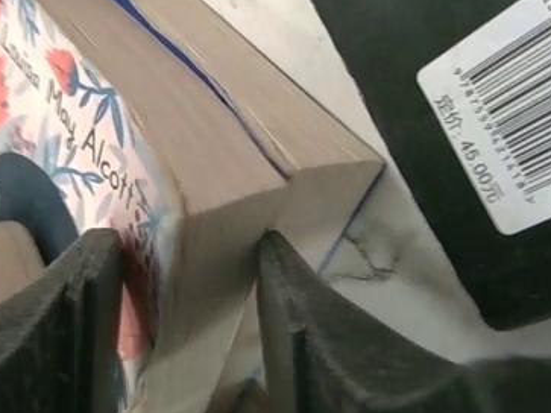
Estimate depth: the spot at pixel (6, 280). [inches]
approximately 7 inches
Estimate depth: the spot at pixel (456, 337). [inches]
approximately 6 inches
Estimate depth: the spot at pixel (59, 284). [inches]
approximately 4 inches
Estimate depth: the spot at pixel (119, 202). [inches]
approximately 6 inches
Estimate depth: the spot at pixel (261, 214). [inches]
approximately 5 inches
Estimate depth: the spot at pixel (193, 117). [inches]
approximately 6 inches
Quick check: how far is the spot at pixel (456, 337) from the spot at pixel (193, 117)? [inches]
approximately 3 inches
